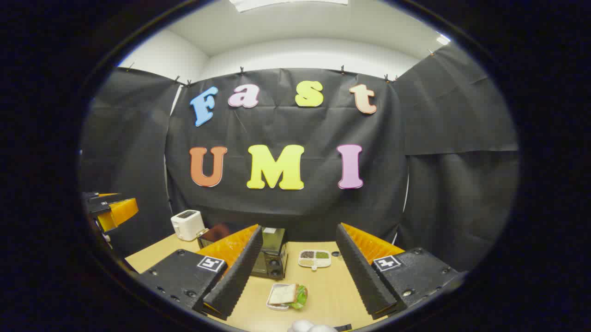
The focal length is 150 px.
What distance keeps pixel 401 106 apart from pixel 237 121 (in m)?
1.188

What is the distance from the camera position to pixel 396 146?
81.8 cm

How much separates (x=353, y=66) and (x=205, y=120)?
1256 millimetres

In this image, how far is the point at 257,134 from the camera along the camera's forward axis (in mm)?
869

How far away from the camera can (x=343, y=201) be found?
838 millimetres

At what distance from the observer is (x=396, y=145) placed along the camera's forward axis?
2.686 feet

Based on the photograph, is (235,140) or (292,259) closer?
(292,259)

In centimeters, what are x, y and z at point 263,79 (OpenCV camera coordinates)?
(-23.8, -73.8, 86.2)

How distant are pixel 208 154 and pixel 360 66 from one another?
4.707 feet

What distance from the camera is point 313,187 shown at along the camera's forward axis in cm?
84.7

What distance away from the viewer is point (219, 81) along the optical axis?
82.8 cm

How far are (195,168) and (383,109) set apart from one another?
1.389 meters

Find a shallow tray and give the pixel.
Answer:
[279,306]

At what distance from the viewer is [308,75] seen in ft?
2.823

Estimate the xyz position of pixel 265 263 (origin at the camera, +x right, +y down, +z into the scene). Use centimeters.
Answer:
(-11.3, 39.2, 42.4)

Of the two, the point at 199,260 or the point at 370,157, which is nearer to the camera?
the point at 199,260

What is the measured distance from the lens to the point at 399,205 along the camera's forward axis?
0.804 meters

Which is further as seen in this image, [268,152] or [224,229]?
[268,152]
